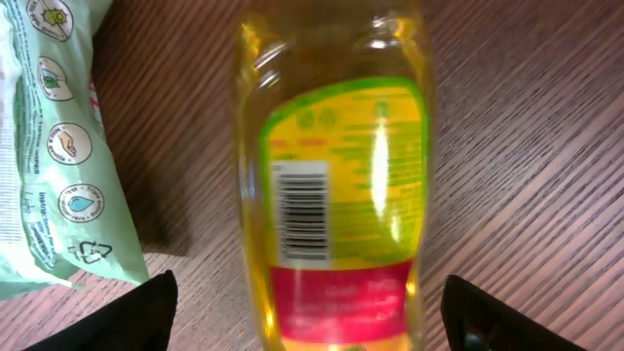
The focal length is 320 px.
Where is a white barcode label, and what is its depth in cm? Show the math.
Location: (299, 176)
Opposite edges: (300, 161), (301, 267)
Size in the image = √((301 - 300)² + (267 - 161)²) = 106 px
Actual size ≈ 3.0 cm
Distance from the camera = focal length × actual size / size in the image = 320 × 3.0 / 106 = 9.1 cm
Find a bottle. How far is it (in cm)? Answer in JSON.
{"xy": [336, 86], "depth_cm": 8.1}
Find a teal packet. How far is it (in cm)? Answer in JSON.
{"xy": [68, 232], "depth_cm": 10.3}
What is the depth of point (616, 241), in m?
0.139
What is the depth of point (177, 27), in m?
0.122
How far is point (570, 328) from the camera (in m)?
0.146
